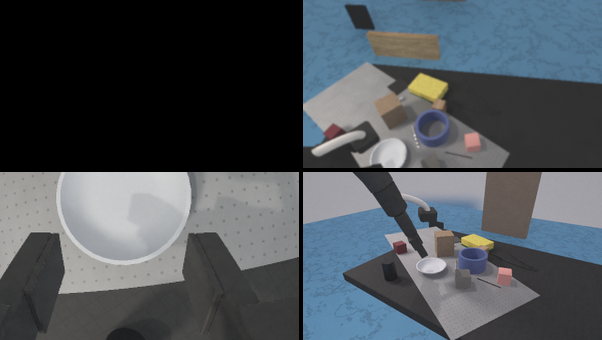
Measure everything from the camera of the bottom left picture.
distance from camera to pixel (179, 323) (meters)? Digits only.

0.183

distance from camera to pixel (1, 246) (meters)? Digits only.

0.179

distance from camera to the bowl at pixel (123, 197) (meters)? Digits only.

0.162

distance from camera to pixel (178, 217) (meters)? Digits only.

0.152

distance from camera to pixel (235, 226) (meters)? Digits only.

0.166

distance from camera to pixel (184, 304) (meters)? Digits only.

0.180

